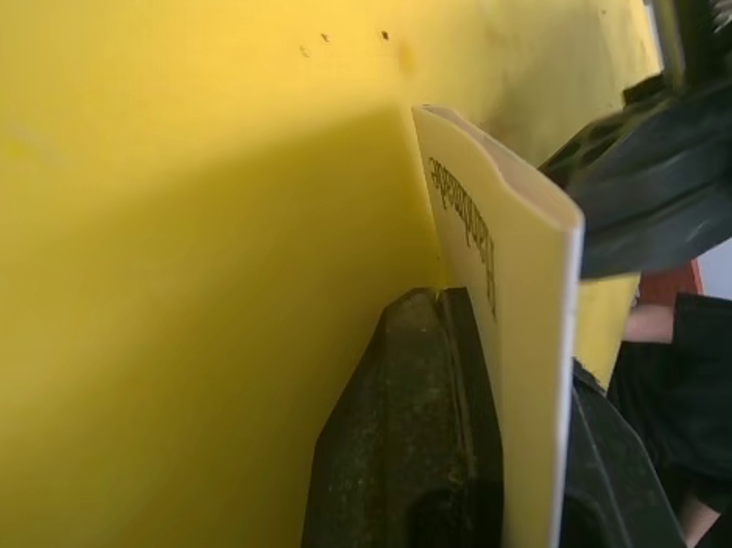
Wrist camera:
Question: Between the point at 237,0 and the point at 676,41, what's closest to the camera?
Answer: point at 237,0

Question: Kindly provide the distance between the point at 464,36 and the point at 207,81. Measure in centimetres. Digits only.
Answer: 6.8

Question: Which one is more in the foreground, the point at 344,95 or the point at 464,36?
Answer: point at 344,95

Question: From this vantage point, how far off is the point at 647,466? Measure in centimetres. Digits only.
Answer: 6.3

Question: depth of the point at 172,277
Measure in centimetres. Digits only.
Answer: 6.6

